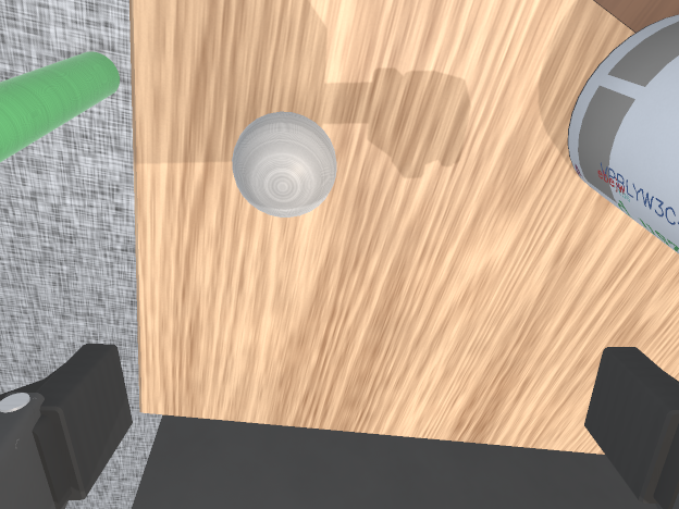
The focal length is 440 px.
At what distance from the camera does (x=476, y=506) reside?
40.7 cm

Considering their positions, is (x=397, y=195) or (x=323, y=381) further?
(x=323, y=381)

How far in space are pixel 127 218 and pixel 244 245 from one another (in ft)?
3.39

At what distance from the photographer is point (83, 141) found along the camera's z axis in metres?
1.00

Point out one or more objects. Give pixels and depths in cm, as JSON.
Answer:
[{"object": "ball", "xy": [284, 164], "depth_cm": 14.9}]

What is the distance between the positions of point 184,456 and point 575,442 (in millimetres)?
318

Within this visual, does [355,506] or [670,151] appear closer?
[670,151]

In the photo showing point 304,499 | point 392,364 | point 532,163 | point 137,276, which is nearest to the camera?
point 532,163

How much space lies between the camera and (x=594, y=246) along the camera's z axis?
0.22 meters

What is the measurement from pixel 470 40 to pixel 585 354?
199 mm

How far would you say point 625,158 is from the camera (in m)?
0.15

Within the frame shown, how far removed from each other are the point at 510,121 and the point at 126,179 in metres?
1.06

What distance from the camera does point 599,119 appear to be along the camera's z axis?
0.532ft

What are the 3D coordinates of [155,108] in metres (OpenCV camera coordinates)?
(-0.073, -0.058, 0.174)

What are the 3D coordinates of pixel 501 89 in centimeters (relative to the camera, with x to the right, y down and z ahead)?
(6.6, -6.7, 17.7)

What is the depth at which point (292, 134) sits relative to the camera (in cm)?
15.1

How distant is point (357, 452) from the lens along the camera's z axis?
0.43m

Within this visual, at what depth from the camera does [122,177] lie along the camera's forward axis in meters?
1.05
